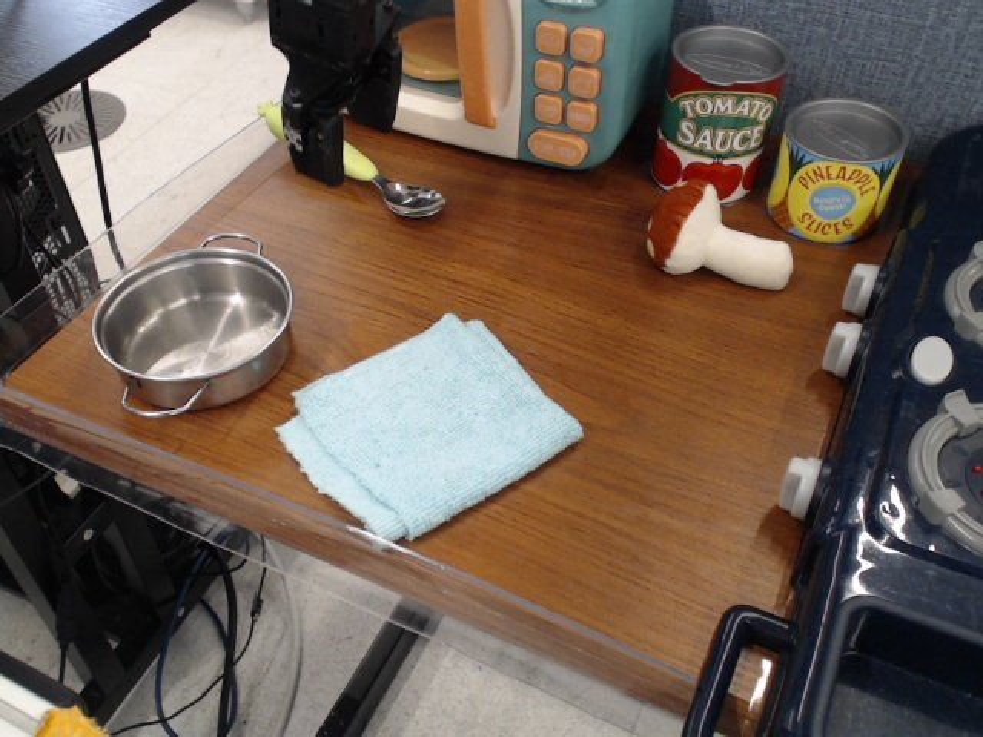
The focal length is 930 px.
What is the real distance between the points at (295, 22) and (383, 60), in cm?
6.0
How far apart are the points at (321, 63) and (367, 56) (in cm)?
2.4
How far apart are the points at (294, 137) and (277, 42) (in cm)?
5.2
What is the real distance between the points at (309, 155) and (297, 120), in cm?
3.9
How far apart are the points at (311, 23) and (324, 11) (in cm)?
1.2
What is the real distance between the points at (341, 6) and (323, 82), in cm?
3.7
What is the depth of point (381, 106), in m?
0.52
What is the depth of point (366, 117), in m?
0.53
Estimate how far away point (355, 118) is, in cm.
53.8
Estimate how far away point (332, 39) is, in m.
0.45
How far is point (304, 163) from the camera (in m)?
0.50
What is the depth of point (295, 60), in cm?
46.0
